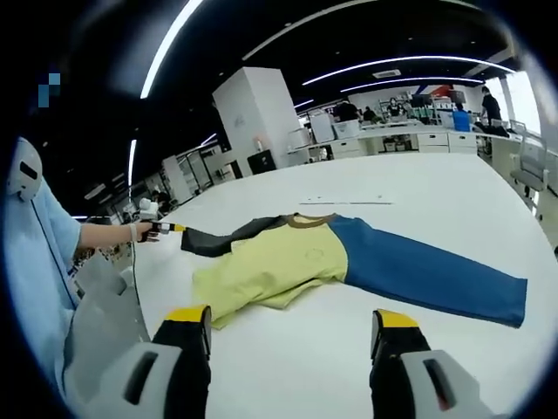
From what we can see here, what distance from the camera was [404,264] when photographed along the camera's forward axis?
24.3 centimetres

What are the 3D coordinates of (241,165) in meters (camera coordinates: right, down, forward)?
(-0.917, -1.135, 3.326)

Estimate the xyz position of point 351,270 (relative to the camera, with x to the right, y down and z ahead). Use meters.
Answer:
(0.097, 0.070, 0.266)

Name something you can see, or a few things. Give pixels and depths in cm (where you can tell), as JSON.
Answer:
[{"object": "garment", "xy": [349, 257], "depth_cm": 29.7}, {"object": "dark sleeve", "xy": [222, 237]}]

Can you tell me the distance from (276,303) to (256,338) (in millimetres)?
63

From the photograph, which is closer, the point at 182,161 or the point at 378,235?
the point at 378,235

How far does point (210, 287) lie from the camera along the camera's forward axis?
0.351 meters

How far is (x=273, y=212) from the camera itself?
617 mm

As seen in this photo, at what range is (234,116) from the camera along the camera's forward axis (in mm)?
2805

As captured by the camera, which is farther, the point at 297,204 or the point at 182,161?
the point at 182,161

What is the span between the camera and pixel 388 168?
662 mm

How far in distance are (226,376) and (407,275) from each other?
0.947ft

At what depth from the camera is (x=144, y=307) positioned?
1.126 feet

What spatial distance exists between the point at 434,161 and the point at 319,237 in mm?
677

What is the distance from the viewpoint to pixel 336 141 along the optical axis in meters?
2.198

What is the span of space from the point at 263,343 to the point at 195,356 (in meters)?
0.182

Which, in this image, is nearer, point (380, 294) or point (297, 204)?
point (380, 294)

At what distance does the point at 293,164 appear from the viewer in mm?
3085
